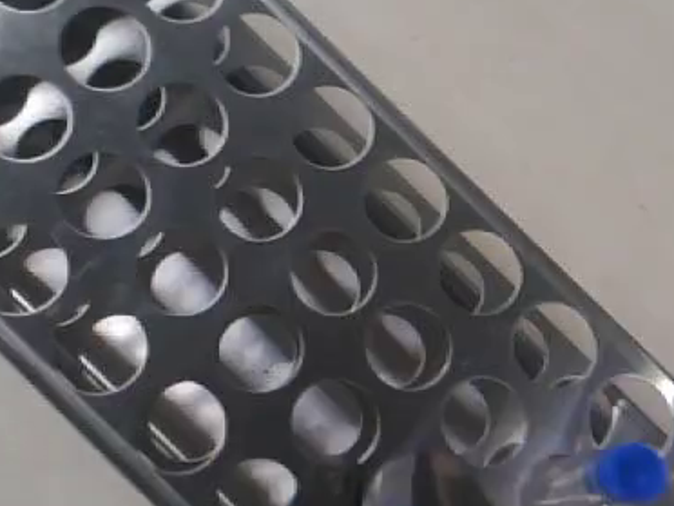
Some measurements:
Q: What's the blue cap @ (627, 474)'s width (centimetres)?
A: 1.2 cm
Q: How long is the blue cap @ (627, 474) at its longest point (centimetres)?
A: 1.8 cm
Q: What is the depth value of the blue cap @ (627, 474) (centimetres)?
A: 18.4 cm
